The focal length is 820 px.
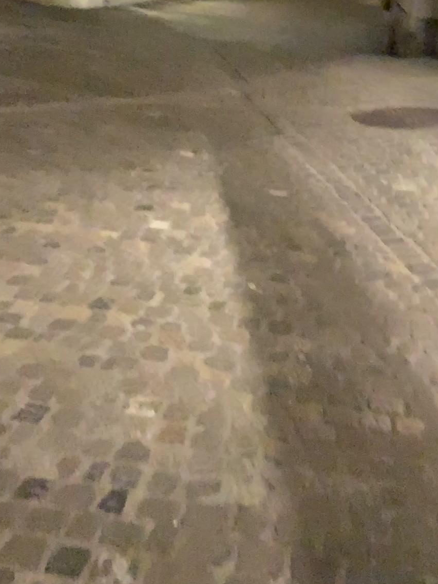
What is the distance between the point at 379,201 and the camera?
4170 mm

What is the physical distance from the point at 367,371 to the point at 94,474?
0.97m

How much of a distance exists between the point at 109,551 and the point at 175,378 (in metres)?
0.78

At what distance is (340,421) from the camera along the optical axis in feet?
7.54

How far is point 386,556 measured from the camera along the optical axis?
70.4 inches

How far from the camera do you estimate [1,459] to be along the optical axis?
6.78ft

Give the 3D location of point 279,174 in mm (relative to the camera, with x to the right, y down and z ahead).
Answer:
(336, -654, 4549)

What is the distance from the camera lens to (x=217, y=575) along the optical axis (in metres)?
1.71

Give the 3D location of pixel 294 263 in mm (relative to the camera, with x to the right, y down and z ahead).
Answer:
(315, -120, 3410)

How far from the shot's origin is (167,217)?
12.7 ft

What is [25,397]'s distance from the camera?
234 centimetres

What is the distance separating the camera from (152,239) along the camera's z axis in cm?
359

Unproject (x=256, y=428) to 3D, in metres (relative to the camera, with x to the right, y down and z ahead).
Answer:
(0.10, 0.37, 2.25)

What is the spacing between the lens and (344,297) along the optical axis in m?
3.11

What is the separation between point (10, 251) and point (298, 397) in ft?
5.09
